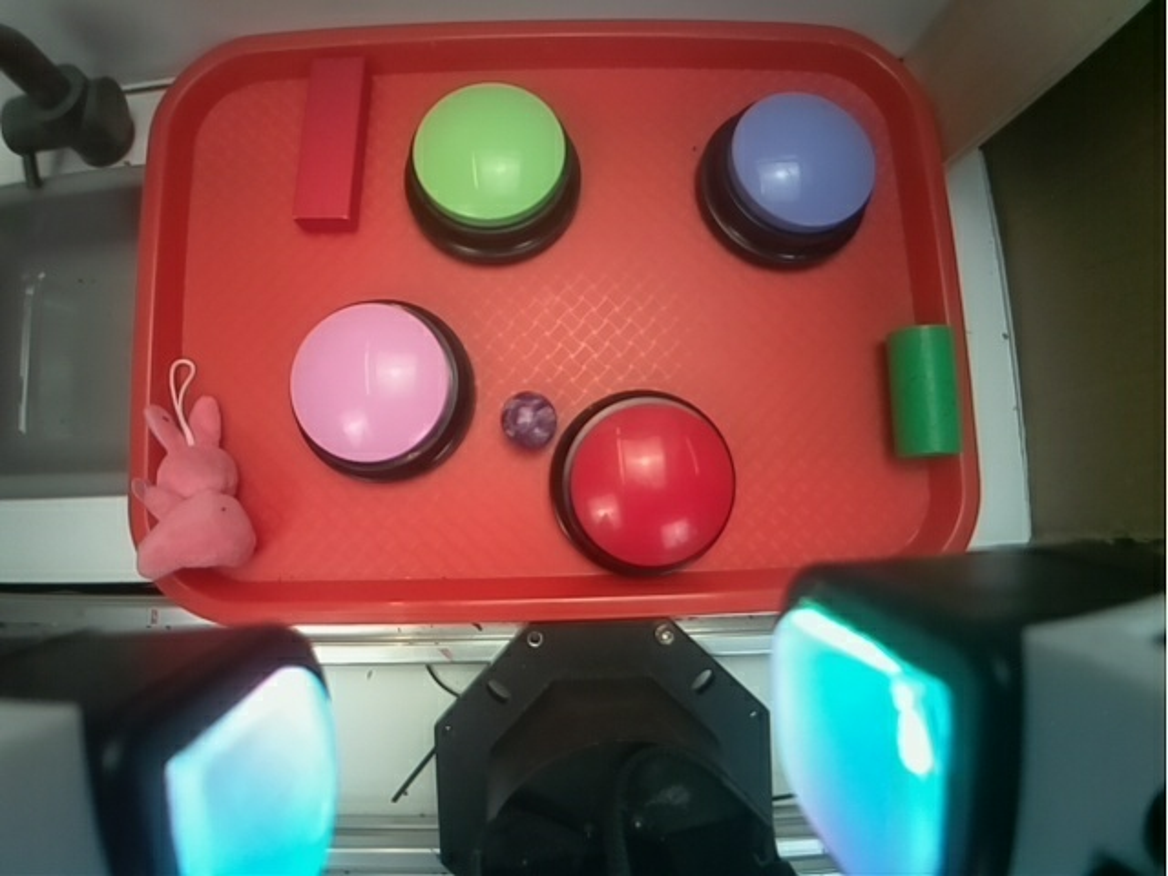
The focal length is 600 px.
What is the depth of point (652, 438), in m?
0.258
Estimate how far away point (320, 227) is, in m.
0.294
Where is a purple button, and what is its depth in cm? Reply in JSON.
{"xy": [800, 170], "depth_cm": 26.9}
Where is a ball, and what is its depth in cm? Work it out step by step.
Location: (528, 420)
Edge pixels: (530, 393), (530, 449)
Apparent size = 449 − 393 = 56 px
True size ≈ 2.6 cm
Distance = focal length × true size ÷ apparent size = 600 × 2.6 ÷ 56 = 27.9 cm
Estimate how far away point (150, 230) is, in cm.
28.4
